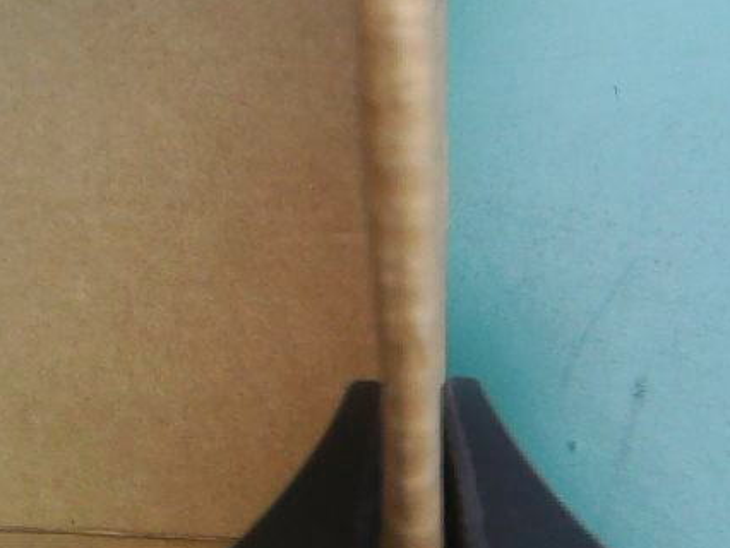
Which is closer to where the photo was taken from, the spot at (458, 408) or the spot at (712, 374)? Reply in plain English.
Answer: The nearer one is the spot at (458, 408).
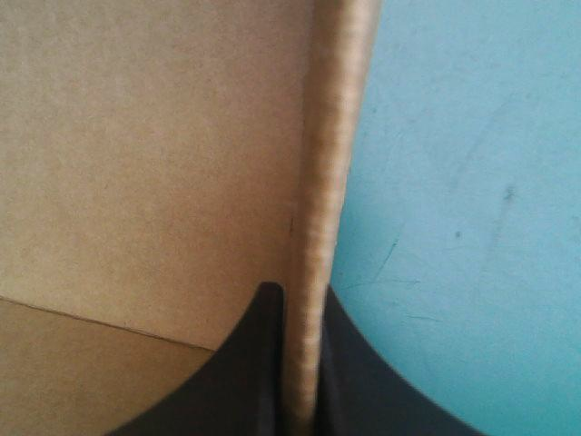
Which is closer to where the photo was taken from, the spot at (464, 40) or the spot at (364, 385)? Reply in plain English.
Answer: The nearer one is the spot at (364, 385).
